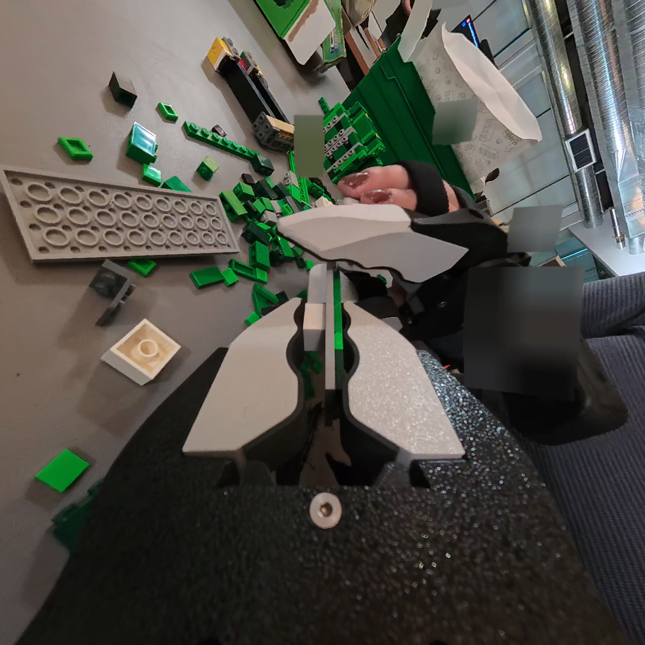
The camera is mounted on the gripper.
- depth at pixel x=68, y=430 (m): 0.081
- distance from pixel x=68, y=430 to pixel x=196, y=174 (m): 0.145
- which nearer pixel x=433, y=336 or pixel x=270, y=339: pixel x=270, y=339
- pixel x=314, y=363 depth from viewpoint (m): 0.178
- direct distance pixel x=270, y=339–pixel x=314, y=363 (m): 0.082
